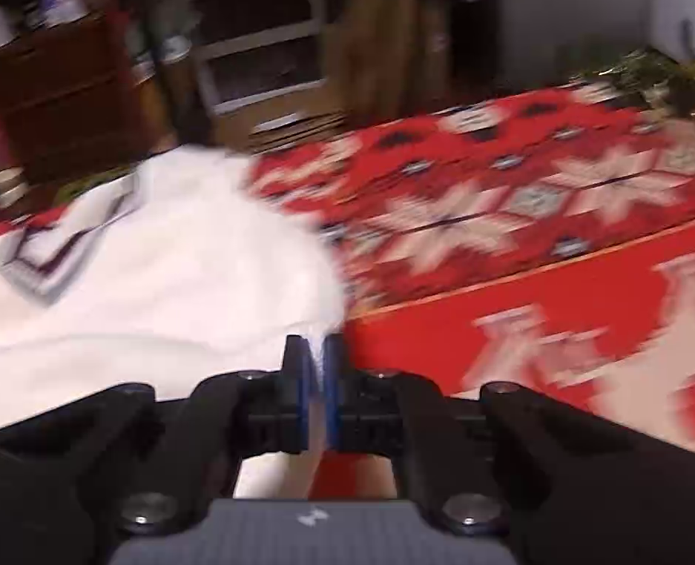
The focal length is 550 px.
* **sensor-to-point x=366, y=34 distance (cm):** 143
* **point x=406, y=297 to point x=300, y=195 dist (cm):** 14
* **direct distance point x=59, y=64–point x=78, y=153 (cm):** 31
* **point x=300, y=195/point x=406, y=297 farther from lens:** point x=300, y=195
* **dist point x=366, y=34 to point x=262, y=212 (cm):** 124
* **point x=262, y=212 range from camera (cm):** 38
* **measured depth of point x=59, y=64 (cm):** 139
